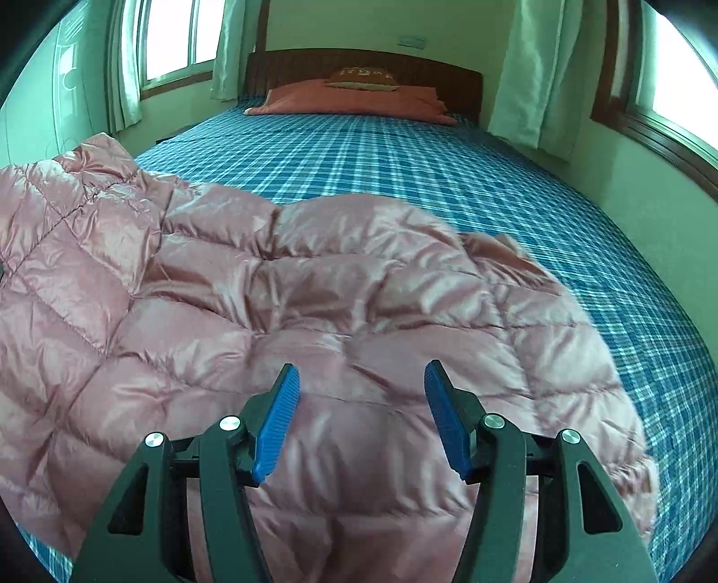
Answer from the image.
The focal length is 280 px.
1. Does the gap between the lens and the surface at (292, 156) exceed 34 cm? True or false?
True
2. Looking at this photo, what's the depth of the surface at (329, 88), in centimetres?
103.5 cm
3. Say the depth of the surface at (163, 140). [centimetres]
114.1 cm
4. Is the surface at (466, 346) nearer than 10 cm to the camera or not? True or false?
False
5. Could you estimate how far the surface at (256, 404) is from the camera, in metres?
0.082 m
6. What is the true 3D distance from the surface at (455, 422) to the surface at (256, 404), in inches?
2.5 in
